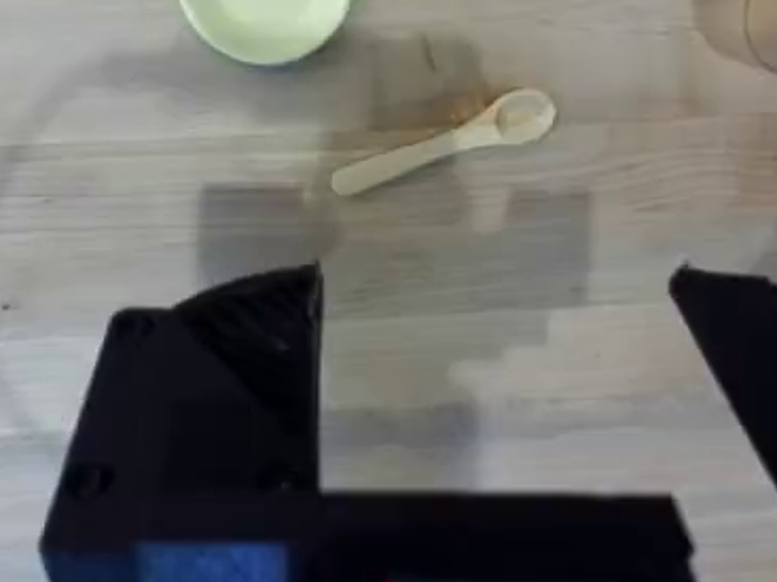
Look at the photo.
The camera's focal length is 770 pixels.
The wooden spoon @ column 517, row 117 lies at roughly 368 mm from the camera.
